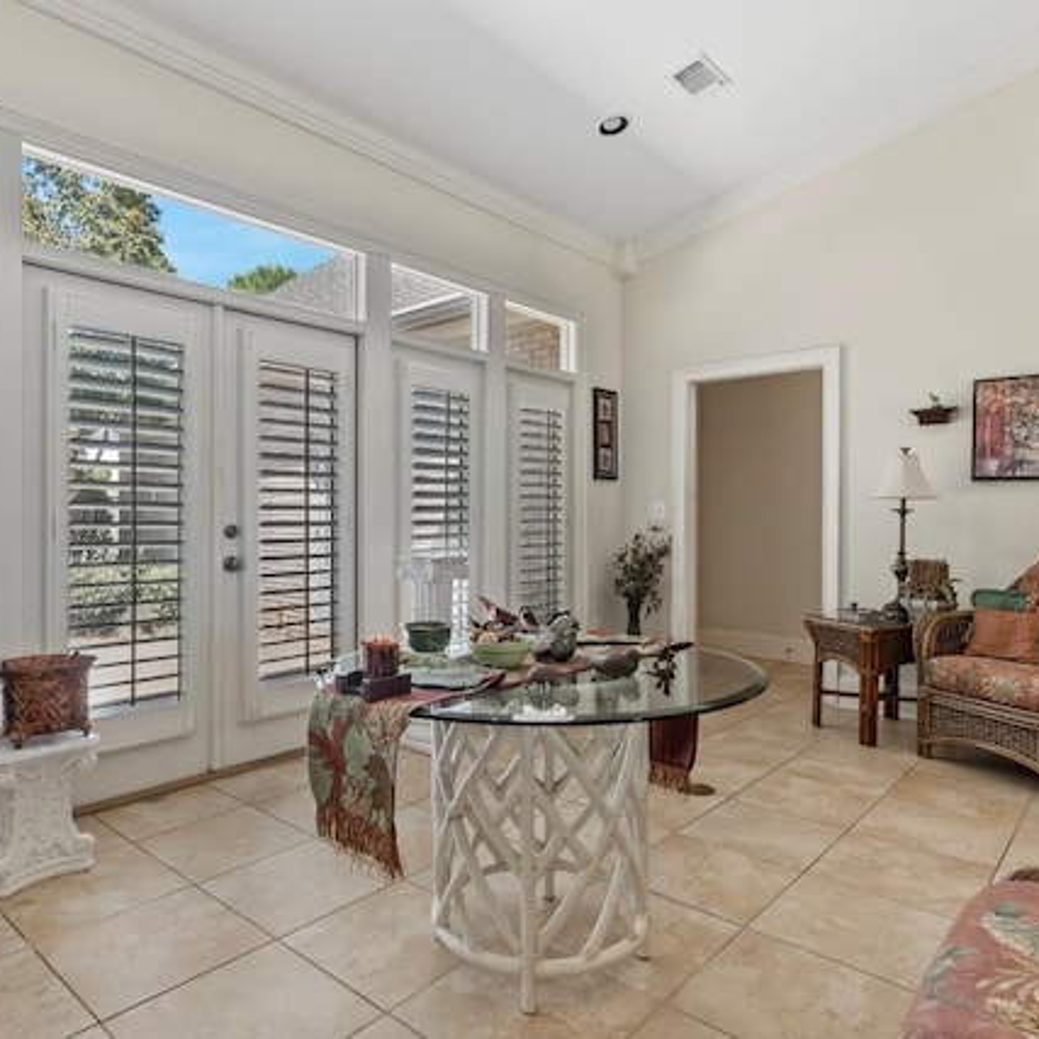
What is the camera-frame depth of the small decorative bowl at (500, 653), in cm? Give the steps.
Edges: (470, 655), (530, 652)
True span across the line of sight ≈ 15.7 cm
Span in pixels = √((530 − 470)² + (655 − 652)²) = 60 px
Focal length ≈ 780 px
Distance = focal length × true span / span in pixels = 780 × 15.7 / 60 = 204.1 cm
